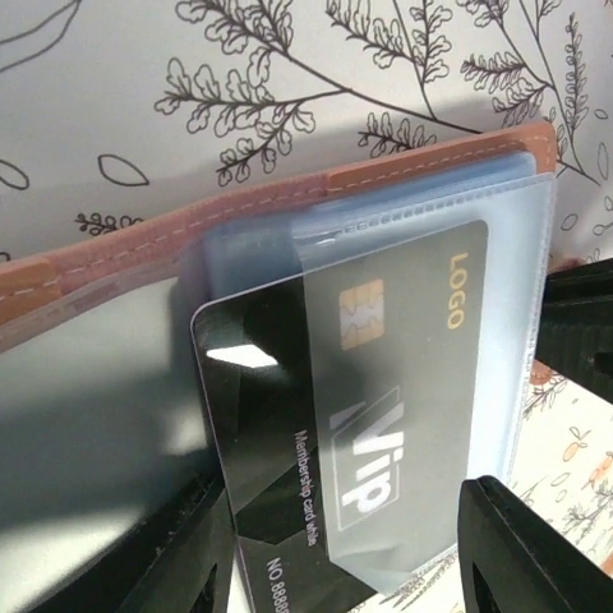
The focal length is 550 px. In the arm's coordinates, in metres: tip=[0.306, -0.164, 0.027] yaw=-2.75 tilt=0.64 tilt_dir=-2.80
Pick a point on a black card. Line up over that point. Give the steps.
Black card: pixel (337, 351)
Spot straight below the gripper: (322, 478)
Gap right in the picture ≈ 0.004 m
Gap up in the picture ≈ 0.025 m
Picture right, in the arm's axes = (cos(yaw), sin(yaw)) = (cos(-2.75), sin(-2.75)) = (-0.924, -0.382)
Picture up, in the arm's axes = (-sin(yaw), cos(yaw)) = (0.382, -0.924)
Move = gap right × picture right + gap up × picture up = 0.004 × (-0.924, -0.382) + 0.025 × (0.382, -0.924) = (0.006, -0.025) m
Target = tip + move = (0.306, -0.164) + (0.006, -0.025) = (0.312, -0.189) m
Length of the move = √(0.006² + (-0.025)²) = 0.026 m
Lined up already (within 0.02 m)? 0.026 ≥ 0.02, so no
